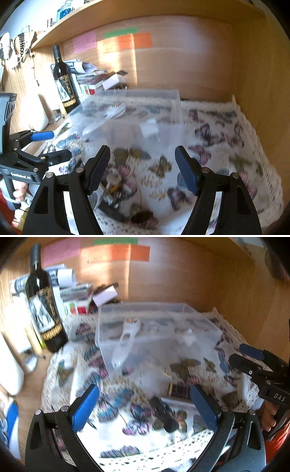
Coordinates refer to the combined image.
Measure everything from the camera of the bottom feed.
estimated depth of the spot at pixel [237, 334]	0.317 metres
measured depth of the spot at pixel [153, 304]	0.276 metres
est. distance the small white block near [188, 339] to the spot at pixel [237, 334]	0.313 metres
